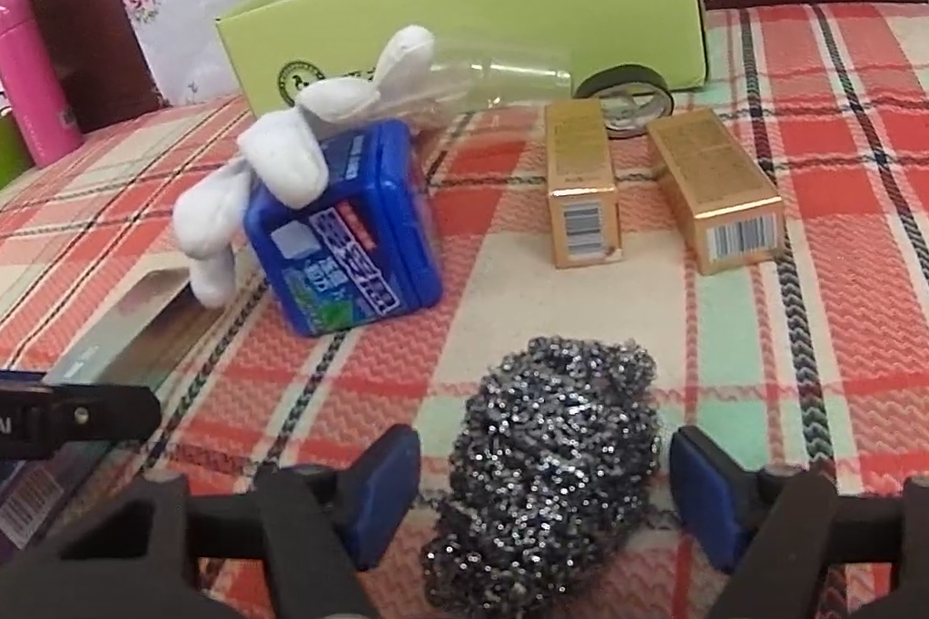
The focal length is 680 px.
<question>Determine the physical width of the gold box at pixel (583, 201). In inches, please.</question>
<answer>0.9 inches or so.</answer>
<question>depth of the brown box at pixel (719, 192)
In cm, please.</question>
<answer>It's about 22.0 centimeters away.</answer>
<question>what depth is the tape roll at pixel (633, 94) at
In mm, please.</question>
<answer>Its depth is about 303 millimeters.</answer>
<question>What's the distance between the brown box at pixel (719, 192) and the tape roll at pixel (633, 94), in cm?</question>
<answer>About 10.2 centimeters, straight-line.</answer>
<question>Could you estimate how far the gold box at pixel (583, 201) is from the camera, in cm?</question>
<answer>22.5 centimeters, roughly.</answer>
